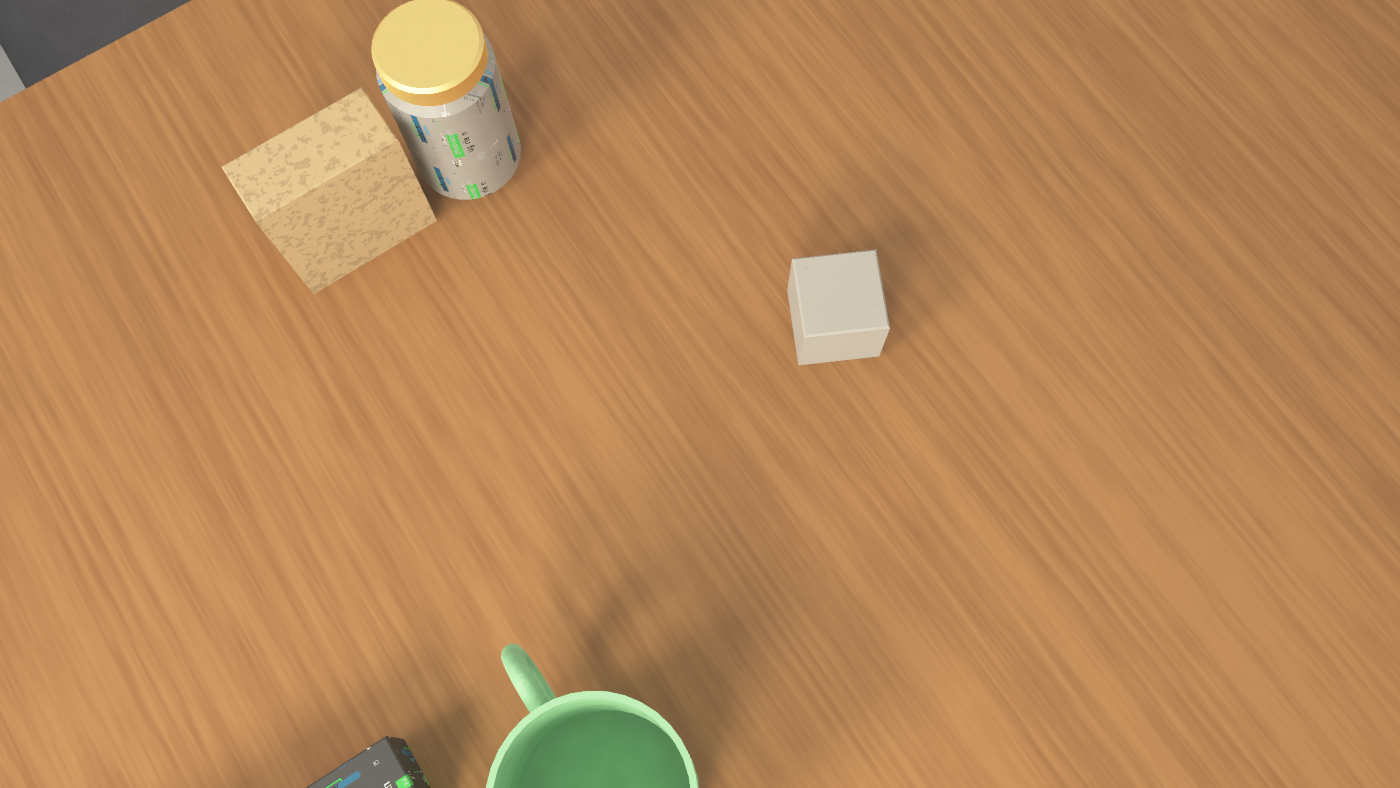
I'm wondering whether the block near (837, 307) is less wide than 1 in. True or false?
False
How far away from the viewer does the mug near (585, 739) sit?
Around 23.5 in.
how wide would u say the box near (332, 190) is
The box near (332, 190): about 3.1 in.
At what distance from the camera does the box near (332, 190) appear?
Roughly 23.9 in from the viewpoint.
